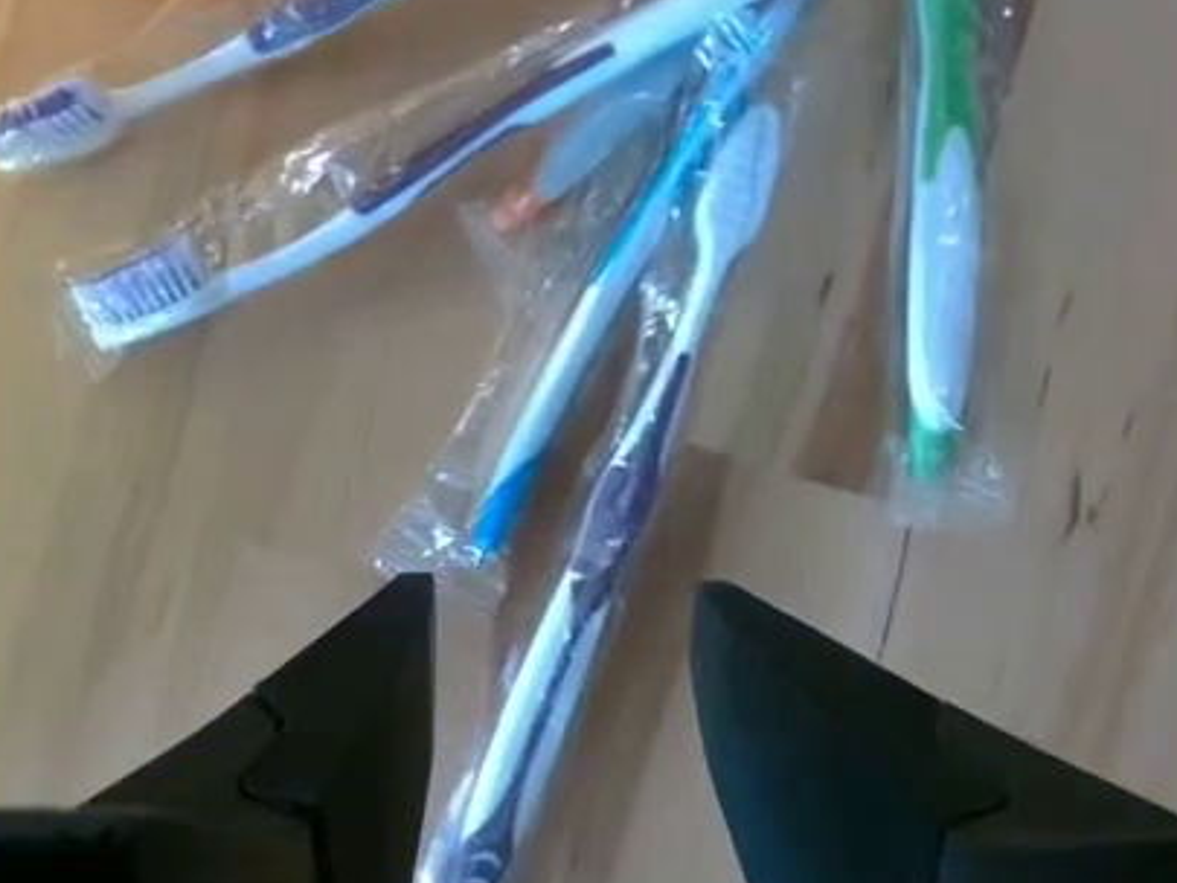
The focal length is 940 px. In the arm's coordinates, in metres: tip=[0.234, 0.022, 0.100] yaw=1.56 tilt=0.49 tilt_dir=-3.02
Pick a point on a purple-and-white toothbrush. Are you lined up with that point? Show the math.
Purple-and-white toothbrush: at (547, 713)
Going straight down, the gripper lands at: (556, 622)
Gap right in the picture ~ -0.002 m
Gap up in the picture ~ -0.019 m
Picture right, in the arm's axes = (cos(yaw), sin(yaw)) = (cos(1.56), sin(1.56)) = (0.011, 1.000)
Picture up, in the arm's axes = (-sin(yaw), cos(yaw)) = (-1.000, 0.011)
Move = gap right * picture right + gap up * picture up = -0.002 * (0.011, 1.000) + (-0.019) * (-1.000, 0.011) = (0.019, -0.002) m
Target = tip + move = (0.234, 0.022) + (0.019, -0.002) = (0.253, 0.020) m
Distance to move = sqrt(0.019**2 + (-0.002)**2) = 0.019 m
Lined up (within 0.02 m)? 0.019 < 0.02, so yes
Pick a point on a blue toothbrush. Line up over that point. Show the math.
Blue toothbrush: at (562, 376)
Going straight down, the gripper lands at: (556, 622)
Gap right in the picture ~ 0.001 m
Gap up in the picture ~ 0.049 m
Picture right, in the arm's axes = (cos(yaw), sin(yaw)) = (cos(1.56), sin(1.56)) = (0.011, 1.000)
Picture up, in the arm's axes = (-sin(yaw), cos(yaw)) = (-1.000, 0.011)
Move = gap right * picture right + gap up * picture up = 0.001 * (0.011, 1.000) + 0.049 * (-1.000, 0.011) = (-0.049, 0.002) m
Target = tip + move = (0.234, 0.022) + (-0.049, 0.002) = (0.185, 0.024) m
Distance to move = sqrt((-0.049)**2 + 0.002**2) = 0.049 m
Lined up already (within 0.02 m)? 0.049 >= 0.02, so no
